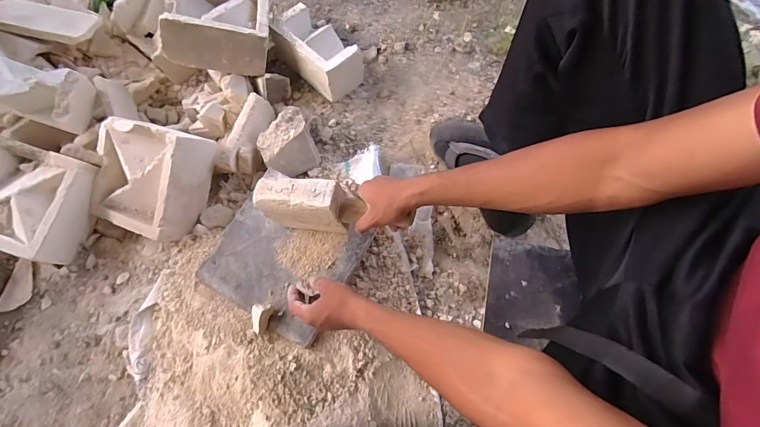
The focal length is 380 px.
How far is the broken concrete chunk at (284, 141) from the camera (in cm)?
77.1
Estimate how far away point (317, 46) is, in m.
0.81
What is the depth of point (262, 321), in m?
0.60
